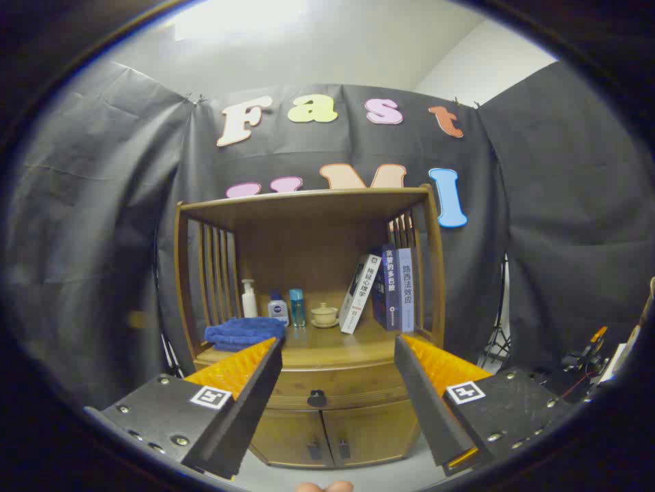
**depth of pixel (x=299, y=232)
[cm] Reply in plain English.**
The z-distance from the camera to pixel (x=299, y=232) is 76.2 cm.

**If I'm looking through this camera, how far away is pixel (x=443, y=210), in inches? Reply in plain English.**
The depth of pixel (x=443, y=210) is 33.7 in.

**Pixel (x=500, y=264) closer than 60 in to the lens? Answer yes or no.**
Yes

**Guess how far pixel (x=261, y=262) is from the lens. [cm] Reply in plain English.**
Pixel (x=261, y=262) has a depth from the camera of 74.6 cm.

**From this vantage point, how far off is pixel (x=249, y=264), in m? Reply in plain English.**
Pixel (x=249, y=264) is at a depth of 0.744 m.

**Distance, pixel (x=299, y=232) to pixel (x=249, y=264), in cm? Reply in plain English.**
The 3D distance between pixel (x=299, y=232) and pixel (x=249, y=264) comes to 21.8 cm.

